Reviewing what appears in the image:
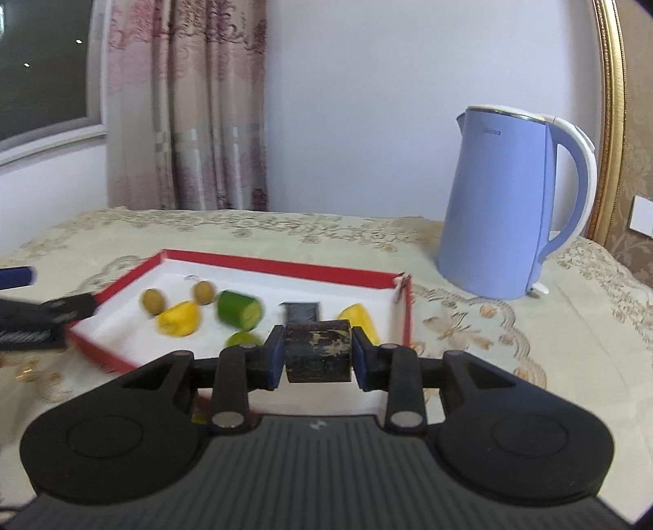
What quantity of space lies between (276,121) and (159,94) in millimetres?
567

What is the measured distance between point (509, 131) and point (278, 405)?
1.163 ft

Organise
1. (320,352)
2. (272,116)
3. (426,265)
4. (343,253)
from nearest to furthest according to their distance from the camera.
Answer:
(320,352) < (426,265) < (343,253) < (272,116)

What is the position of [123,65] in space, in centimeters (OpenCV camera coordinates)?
(-61.1, -61.0, 67.2)

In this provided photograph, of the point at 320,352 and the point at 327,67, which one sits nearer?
the point at 320,352

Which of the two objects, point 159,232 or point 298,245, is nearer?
point 298,245

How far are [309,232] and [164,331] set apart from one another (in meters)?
0.311

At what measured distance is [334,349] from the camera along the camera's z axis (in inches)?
4.86

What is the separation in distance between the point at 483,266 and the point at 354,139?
87.9cm

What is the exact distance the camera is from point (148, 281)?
1.170 feet

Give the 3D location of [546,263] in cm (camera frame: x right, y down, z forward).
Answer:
(39.3, 1.0, 41.3)

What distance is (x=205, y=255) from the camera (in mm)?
372

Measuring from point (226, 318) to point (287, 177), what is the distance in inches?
43.67

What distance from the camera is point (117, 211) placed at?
26.45 inches

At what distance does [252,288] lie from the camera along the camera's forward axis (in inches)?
13.96

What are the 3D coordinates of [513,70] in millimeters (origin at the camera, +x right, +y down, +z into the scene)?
(612, -583, 662)

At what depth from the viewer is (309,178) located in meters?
1.251

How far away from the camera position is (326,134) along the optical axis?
1137 millimetres

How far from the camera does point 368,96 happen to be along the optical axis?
983 millimetres

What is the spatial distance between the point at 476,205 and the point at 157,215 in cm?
62.5

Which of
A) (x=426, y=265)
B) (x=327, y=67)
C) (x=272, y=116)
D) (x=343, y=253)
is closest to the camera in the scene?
(x=426, y=265)

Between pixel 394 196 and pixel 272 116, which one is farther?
pixel 272 116

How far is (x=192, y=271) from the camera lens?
1.239 ft
